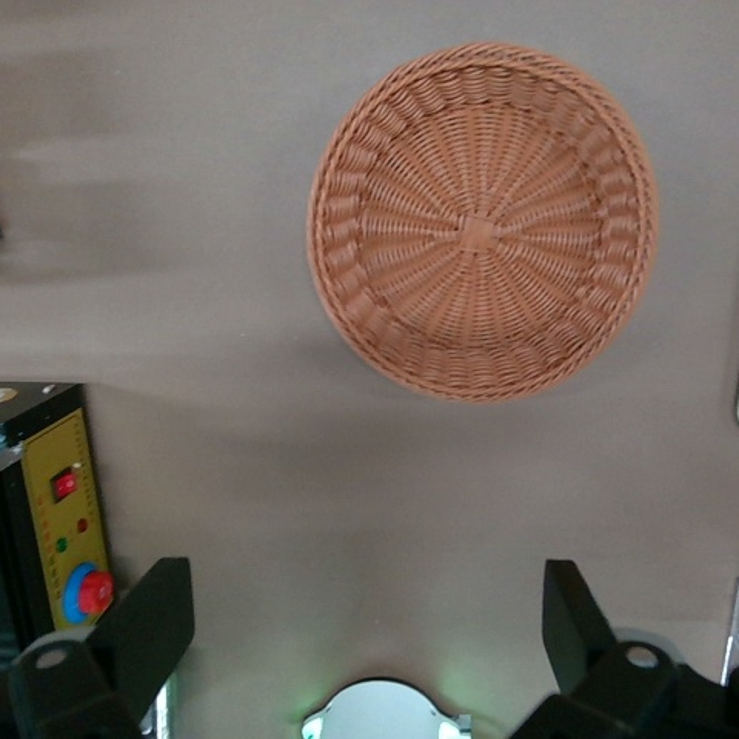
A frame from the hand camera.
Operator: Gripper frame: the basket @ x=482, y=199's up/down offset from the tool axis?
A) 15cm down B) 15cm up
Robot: B)
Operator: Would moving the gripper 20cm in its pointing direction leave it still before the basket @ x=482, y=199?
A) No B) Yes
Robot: B)
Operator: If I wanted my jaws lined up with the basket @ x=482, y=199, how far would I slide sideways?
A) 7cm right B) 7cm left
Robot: A)
